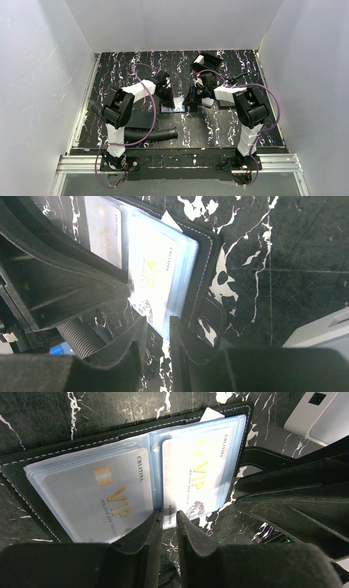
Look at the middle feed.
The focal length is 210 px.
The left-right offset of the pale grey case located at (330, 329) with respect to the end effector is 0.064 m right.
